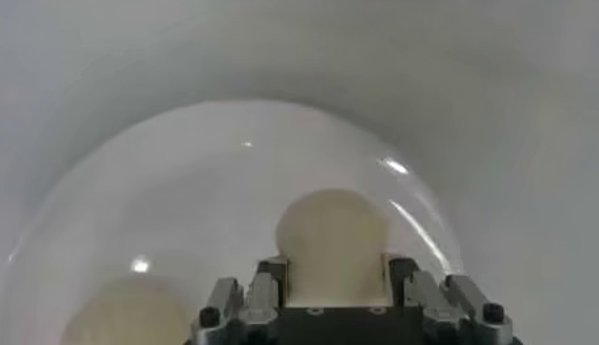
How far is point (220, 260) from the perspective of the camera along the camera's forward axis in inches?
11.67

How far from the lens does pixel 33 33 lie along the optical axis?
0.912 ft

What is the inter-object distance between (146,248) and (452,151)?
230mm

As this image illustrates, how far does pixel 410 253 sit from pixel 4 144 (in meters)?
0.281

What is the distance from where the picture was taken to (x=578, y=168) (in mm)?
342

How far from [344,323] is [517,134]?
0.253 metres

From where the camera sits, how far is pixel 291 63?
30.4cm

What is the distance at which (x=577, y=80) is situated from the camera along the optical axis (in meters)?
0.339

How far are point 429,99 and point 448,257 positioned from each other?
0.119m

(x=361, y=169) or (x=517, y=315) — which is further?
(x=517, y=315)

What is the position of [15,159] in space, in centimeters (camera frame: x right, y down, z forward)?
(-18.0, -0.8, 27.9)

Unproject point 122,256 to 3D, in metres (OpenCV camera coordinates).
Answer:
(-0.115, 0.054, 0.286)

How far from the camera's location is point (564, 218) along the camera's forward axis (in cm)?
34.2

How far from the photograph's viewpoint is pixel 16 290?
0.882 ft

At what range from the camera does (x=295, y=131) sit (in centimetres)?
29.1

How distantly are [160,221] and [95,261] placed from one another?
4.8 cm

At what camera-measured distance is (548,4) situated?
0.332 meters

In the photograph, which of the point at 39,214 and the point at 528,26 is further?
the point at 528,26

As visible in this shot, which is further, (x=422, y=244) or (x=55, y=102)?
(x=422, y=244)

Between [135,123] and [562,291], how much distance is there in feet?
1.161

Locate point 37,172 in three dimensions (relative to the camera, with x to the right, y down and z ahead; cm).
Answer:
(-16.7, 0.0, 28.1)
